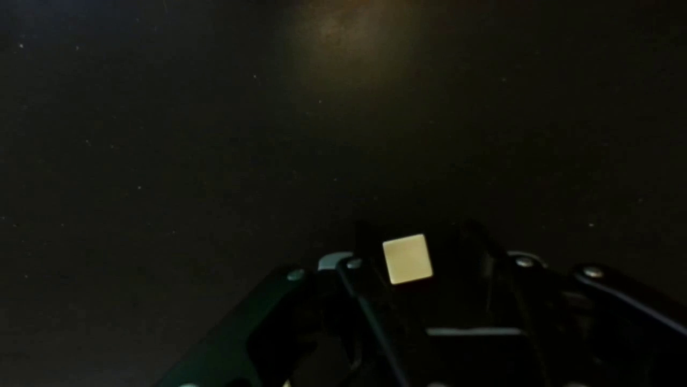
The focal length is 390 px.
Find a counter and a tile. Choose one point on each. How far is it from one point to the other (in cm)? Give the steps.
Counter: pixel (161, 135), depth ≈ 18.6 cm
Tile: pixel (407, 258), depth ≈ 17.5 cm
Difference across the image ≈ 12.8 cm
Depth difference = 18.6 - 17.5 = 1.1 cm
Total distance = √(difference across the image² + depth difference²) = √(12.8² + 1.1²) = 12.8 cm
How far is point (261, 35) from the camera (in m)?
0.189
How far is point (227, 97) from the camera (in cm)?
18.7
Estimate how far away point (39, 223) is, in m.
0.185
